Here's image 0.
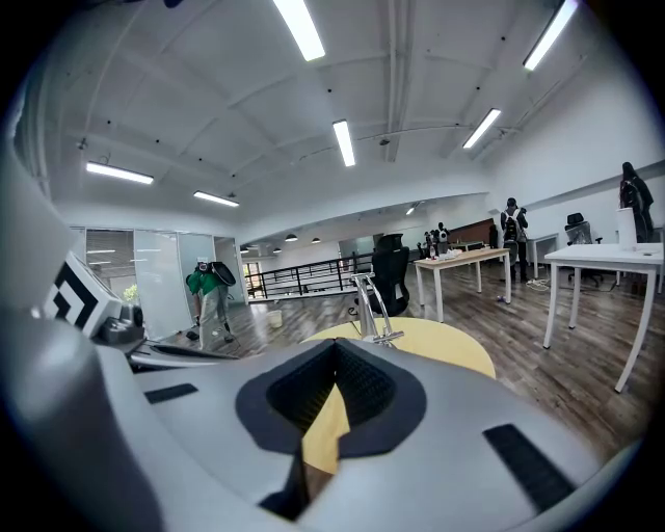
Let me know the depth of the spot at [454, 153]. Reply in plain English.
The distance from the camera to the spot at [454, 153] is 3.22 meters.

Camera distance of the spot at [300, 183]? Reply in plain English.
The camera sees the spot at [300, 183] at a depth of 4.44 meters.

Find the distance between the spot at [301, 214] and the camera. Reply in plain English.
In this image, the depth of the spot at [301, 214] is roughly 4.54 meters.

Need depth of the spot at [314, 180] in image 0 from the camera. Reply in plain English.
From the lens, the spot at [314, 180] in image 0 is about 4.33 meters away.

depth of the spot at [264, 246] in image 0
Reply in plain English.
The spot at [264, 246] in image 0 has a depth from the camera of 5.70 meters.

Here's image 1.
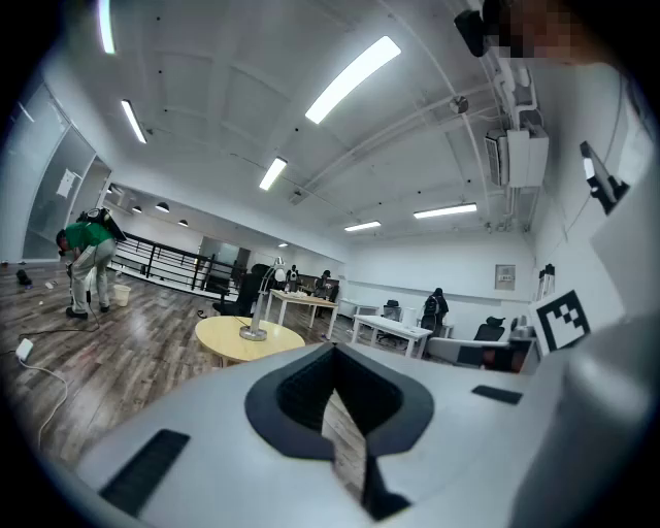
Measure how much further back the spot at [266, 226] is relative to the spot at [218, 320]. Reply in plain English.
How much farther the spot at [266, 226] is than the spot at [218, 320] from the camera: 3.57 meters.

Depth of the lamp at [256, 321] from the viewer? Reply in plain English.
The distance from the camera to the lamp at [256, 321] is 0.76 meters.

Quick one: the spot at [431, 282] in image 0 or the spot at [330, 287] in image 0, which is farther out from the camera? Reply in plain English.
Between the spot at [330, 287] in image 0 and the spot at [431, 282] in image 0, the greater distance from the camera belongs to the spot at [330, 287] in image 0.

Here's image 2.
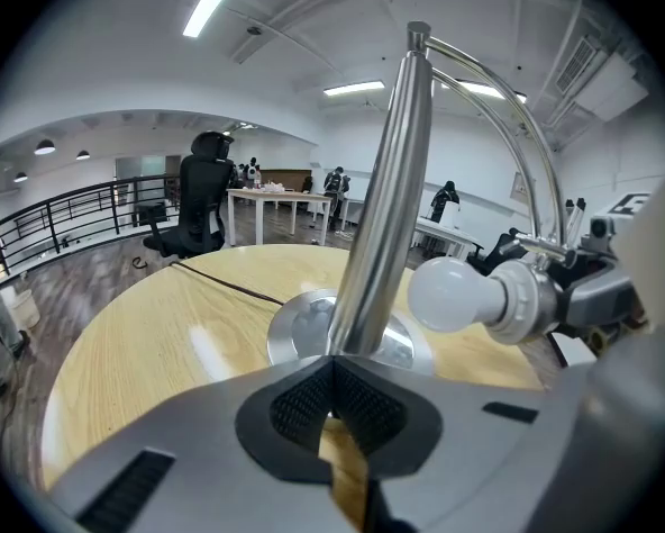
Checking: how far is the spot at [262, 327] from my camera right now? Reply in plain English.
The camera is separated from the spot at [262, 327] by 0.18 meters.

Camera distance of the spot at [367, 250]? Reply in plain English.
In camera coordinates, the spot at [367, 250] has a depth of 0.10 meters.

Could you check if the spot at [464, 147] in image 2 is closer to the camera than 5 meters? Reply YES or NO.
YES

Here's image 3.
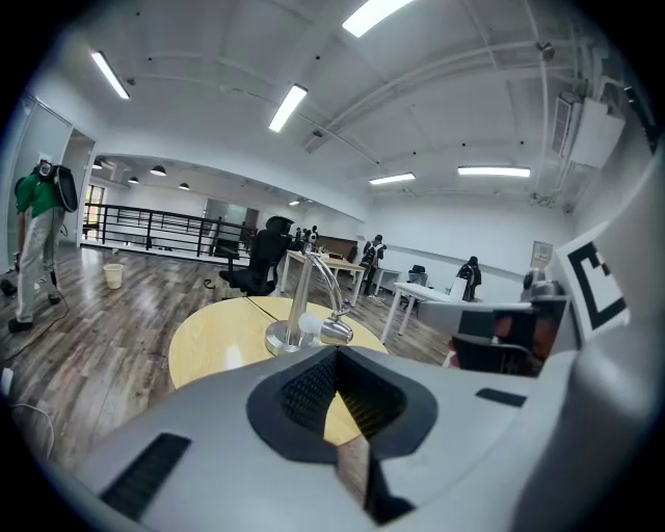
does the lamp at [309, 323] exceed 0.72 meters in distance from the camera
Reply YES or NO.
NO

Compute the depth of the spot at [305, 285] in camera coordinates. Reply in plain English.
From the viewpoint of this photo, the spot at [305, 285] is 0.37 meters away.

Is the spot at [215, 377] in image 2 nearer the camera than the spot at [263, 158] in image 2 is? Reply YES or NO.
YES

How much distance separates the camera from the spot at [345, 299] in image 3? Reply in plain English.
The depth of the spot at [345, 299] in image 3 is 3.00 meters.

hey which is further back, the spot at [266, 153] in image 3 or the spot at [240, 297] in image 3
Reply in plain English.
Of the spot at [266, 153] in image 3 and the spot at [240, 297] in image 3, the one with the larger depth is the spot at [266, 153] in image 3.

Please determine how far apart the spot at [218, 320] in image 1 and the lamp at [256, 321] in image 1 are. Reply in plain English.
distance from the spot at [218, 320] in image 1 to the lamp at [256, 321] in image 1 is roughly 0.30 meters

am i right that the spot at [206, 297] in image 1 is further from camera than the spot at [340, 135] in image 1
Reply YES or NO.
YES

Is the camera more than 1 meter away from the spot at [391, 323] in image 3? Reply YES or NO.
YES

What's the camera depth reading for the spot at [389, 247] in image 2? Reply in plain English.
From the lens, the spot at [389, 247] in image 2 is about 0.09 meters away.

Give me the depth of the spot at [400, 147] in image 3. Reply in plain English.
The distance between the lens and the spot at [400, 147] in image 3 is 2.79 meters.

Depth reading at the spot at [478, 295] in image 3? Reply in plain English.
Along the camera's viewing axis, the spot at [478, 295] in image 3 is 2.75 meters out.

